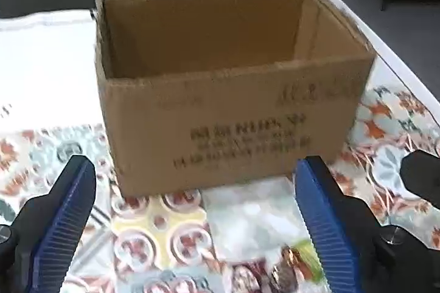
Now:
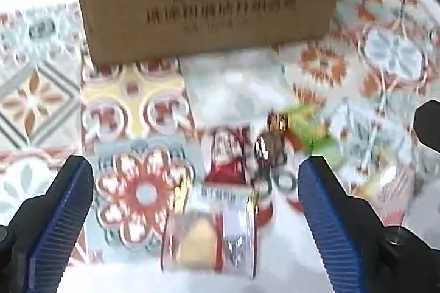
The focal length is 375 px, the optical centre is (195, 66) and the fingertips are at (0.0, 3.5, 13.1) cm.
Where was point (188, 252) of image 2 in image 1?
out of view
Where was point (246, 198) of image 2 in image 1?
out of view
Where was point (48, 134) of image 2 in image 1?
[83, 263]
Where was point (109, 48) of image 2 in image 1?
[138, 188]
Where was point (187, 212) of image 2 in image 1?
out of view
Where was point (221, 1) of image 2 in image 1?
[241, 147]
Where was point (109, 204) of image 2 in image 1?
out of view
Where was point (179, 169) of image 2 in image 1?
out of view
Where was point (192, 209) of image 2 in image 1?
out of view
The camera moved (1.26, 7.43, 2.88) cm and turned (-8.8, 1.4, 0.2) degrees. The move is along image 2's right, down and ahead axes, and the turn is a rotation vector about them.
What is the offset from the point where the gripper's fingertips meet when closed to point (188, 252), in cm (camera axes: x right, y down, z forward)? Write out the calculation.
Match in image 1: out of view, so can't triangulate
Depth ≈ 21.9 cm
Right of the camera ≈ -0.5 cm
Down from the camera ≈ 11.9 cm
From the fingertips = (right, down, depth) − fingertips = (-0.5, 11.9, 21.9) − (0.0, 3.5, 13.1) = (-0.5, 8.4, 8.8) cm
Between the fingers? no
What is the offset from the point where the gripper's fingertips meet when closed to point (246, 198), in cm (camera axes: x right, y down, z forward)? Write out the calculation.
Match in image 1: out of view, so can't triangulate
Depth ≈ 24.2 cm
Right of the camera ≈ 3.5 cm
Down from the camera ≈ 9.0 cm
From the fingertips = (right, down, depth) − fingertips = (3.5, 9.0, 24.2) − (0.0, 3.5, 13.1) = (3.5, 5.5, 11.1) cm
Between the fingers? no
